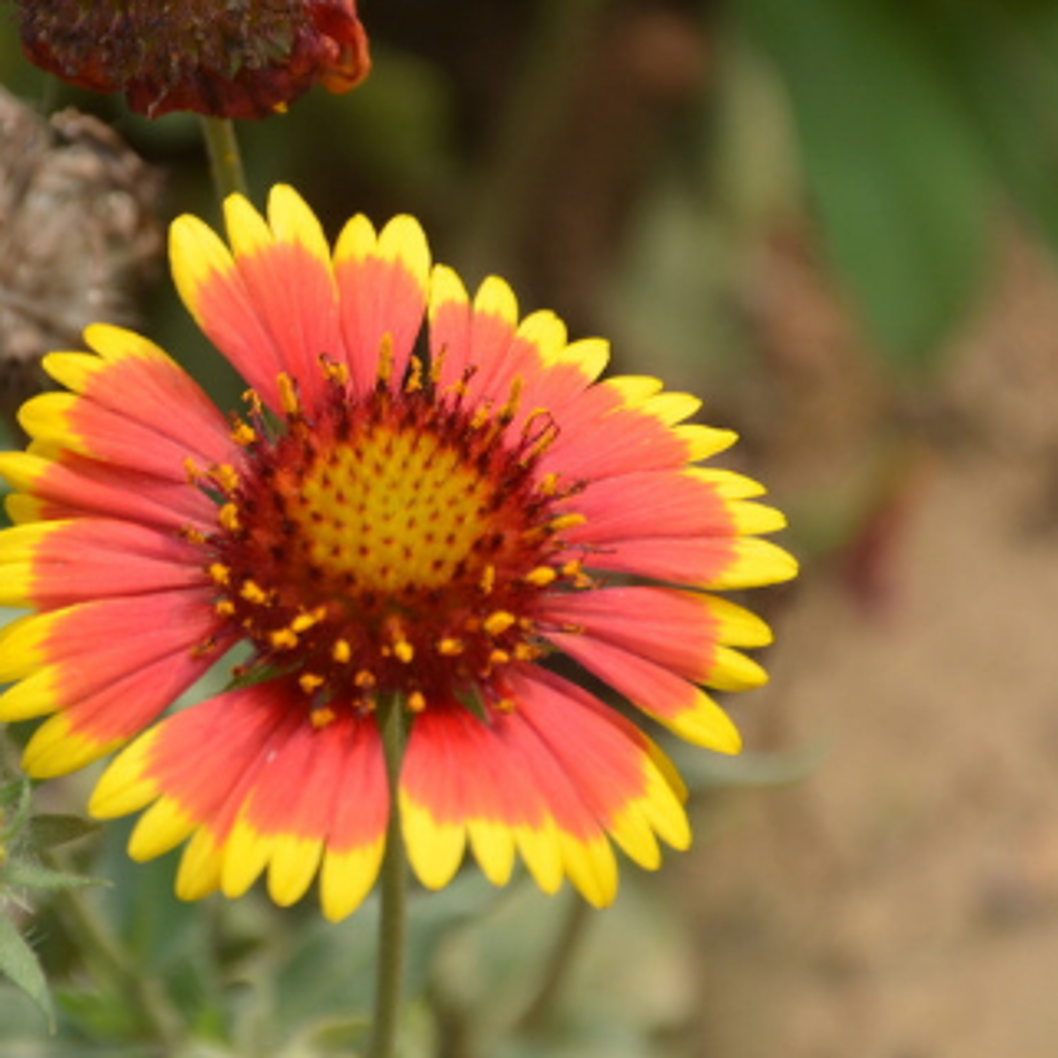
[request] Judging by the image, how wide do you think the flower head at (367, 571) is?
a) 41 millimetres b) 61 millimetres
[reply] b
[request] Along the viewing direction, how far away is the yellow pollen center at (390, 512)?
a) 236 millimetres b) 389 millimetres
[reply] a
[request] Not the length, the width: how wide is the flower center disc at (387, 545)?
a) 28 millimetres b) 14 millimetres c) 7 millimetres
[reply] a
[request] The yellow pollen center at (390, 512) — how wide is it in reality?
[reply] 16 millimetres.
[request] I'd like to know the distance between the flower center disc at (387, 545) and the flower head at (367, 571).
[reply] 3 millimetres.
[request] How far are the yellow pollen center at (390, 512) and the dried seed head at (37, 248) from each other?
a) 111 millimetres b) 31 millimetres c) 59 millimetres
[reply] c
